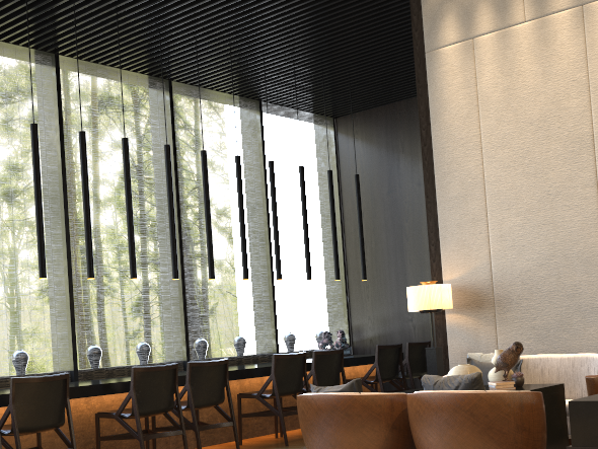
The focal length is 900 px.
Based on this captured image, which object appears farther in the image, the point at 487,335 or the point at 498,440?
the point at 487,335

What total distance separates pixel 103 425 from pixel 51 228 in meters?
2.44

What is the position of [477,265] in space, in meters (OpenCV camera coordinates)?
(1.52, 0.35, 7.62)

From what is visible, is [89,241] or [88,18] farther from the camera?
[88,18]

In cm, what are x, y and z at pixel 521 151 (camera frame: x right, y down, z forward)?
(182, -59, 743)

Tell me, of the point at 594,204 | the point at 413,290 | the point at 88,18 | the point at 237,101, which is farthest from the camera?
the point at 237,101

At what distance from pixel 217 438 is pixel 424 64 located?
393cm

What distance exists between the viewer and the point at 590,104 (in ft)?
23.2

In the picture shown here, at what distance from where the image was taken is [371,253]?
39.4 feet

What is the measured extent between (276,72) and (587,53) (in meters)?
3.99

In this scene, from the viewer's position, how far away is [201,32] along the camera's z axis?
877 cm

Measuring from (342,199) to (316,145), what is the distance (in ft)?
2.87

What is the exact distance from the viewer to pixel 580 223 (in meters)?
7.06

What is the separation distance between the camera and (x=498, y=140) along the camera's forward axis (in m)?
7.57

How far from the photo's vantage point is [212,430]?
8.35m

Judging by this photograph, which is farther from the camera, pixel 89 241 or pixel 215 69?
pixel 215 69

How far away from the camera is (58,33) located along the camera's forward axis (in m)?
8.52

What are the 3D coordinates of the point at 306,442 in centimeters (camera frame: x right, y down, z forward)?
(5, 139, 563)

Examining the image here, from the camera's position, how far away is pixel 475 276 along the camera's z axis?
7.62m

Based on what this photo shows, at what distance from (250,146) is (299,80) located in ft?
3.95

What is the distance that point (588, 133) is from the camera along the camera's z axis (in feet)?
23.2

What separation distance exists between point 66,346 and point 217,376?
2.10m

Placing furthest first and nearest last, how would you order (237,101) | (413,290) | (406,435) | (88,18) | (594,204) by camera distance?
1. (237,101)
2. (88,18)
3. (413,290)
4. (594,204)
5. (406,435)
